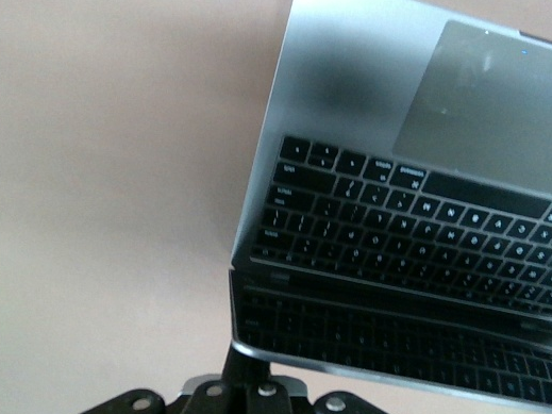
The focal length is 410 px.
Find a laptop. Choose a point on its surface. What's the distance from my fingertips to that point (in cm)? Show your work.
Where the fingertips would meet: pixel (250, 358), depth ≈ 16.4 cm
Laptop: pixel (423, 246), depth ≈ 31.0 cm
Forward = object depth − fingertip depth = 31.0 − 16.4 = 14.6 cm
Right of the fingertips ≈ 12.1 cm
Down from the fingertips ≈ -2.9 cm
Distance = √(forward² + right² + down²) = √(14.6² + 12.1² + (-2.9)²) = 19.2 cm
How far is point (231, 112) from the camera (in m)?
0.261
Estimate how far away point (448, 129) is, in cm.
26.0
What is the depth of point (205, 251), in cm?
32.1
